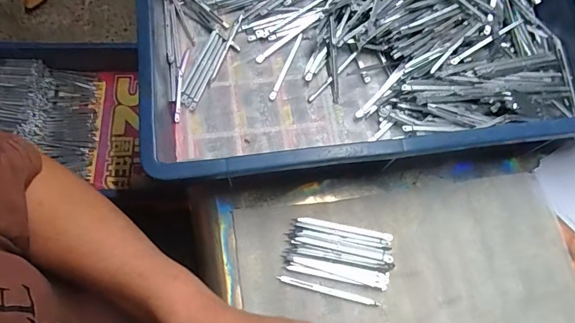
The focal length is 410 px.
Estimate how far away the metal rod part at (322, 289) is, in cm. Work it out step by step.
Opposite edges: (277, 277), (380, 304)
Actual size: about 9.6 cm
Size in pixels = sqrt((380 - 277)^2 + (304 - 277)^2) = 106 px
Distance = focal length * actual size / size in pixels = 410 * 9.6 / 106 = 37.1 cm
